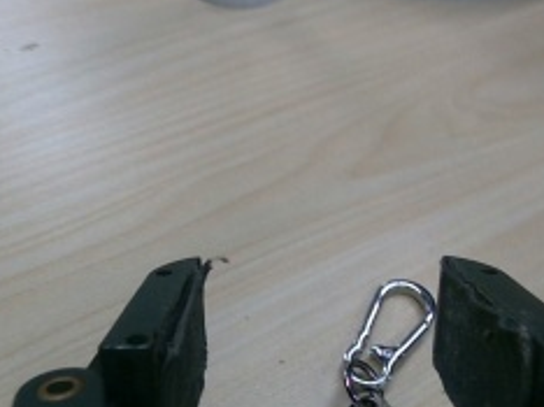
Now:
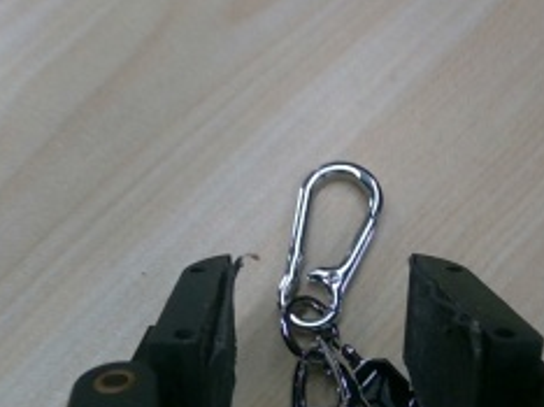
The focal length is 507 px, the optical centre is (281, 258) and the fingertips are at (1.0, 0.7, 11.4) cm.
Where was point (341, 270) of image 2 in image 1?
[395, 352]
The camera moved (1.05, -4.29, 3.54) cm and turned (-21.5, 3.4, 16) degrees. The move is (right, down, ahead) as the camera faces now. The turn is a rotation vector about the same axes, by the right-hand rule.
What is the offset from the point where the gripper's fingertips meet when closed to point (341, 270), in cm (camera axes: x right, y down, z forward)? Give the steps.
In image 1: (395, 352)
Lens distortion: small
With the camera's turn undone = (395, 352) rotated by (21.5, -3.4, -16) degrees = (360, 131)
Parallax in y = 131 - 270 = -139 px
Pixels from centre = 131 - 258 = -127 px
Depth = (focal length * move down - pixels from centre * move ahead) / parallax = (507 * (-4.29) - (-127) * 3.54) / (-139) = (-2175.03 - (-449.58)) / (-139) = -1725.45 / (-139) = 12.4 cm
Right of the camera = (x - centre x) * depth / focal length = (341 - 281) * 12.4 / 507 = 1.5 cm
Down from the camera = (y - centre y) * depth / focal length = (270 - 258) * 12.4 / 507 = 0.3 cm
From the fingertips = (right, down, depth) - fingertips = (1.5, 0.3, 12.4) - (1.0, 0.7, 11.4) = (0.5, -0.4, 1.0) cm
Between the fingers? maybe
